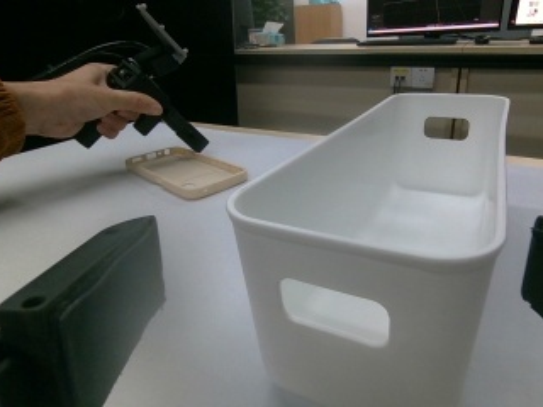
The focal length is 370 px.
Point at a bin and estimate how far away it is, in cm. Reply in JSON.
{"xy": [391, 223], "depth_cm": 32.6}
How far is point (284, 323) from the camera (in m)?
0.15
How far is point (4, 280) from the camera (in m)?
0.27
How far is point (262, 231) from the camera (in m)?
0.13
